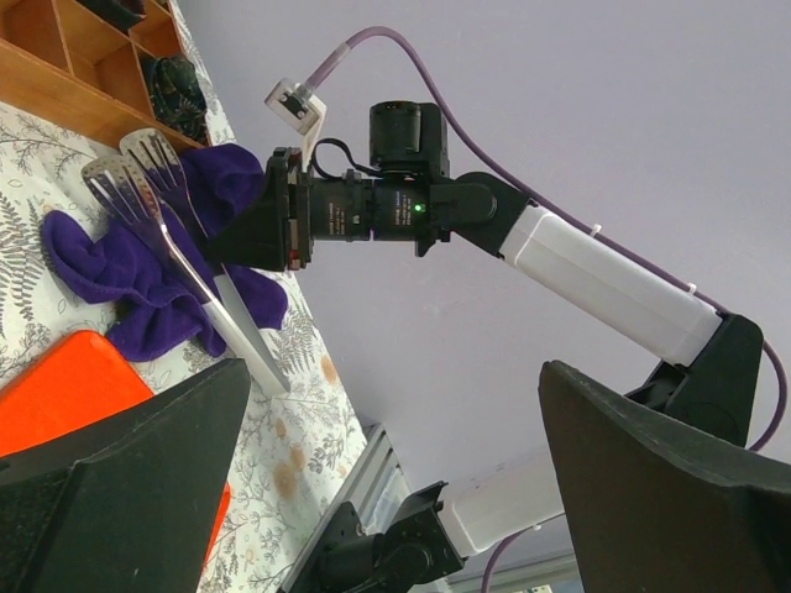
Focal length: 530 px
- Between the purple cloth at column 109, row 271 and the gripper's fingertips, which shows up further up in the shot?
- the purple cloth at column 109, row 271
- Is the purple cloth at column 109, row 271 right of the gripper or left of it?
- left
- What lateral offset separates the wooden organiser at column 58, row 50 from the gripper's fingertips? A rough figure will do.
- 25cm to the left
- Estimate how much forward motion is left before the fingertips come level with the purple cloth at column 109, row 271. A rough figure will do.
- ~18cm
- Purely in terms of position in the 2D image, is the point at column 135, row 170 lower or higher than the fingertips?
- higher
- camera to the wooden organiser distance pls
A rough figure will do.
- ~39cm
